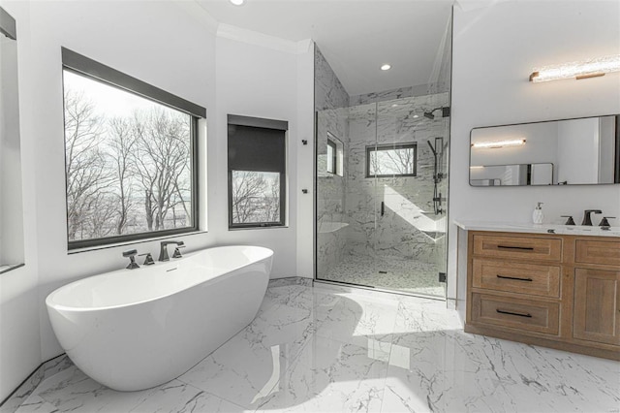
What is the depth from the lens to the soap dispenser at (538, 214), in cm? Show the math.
Edges: (538, 202), (538, 224)
Physical size across the line of sight ≈ 18.6 cm
Size in the image = 224 - 202 = 22 px
Focal length ≈ 250 px
Depth = focal length · physical size / size in the image = 250 · 18.6 / 22 = 211.4 cm
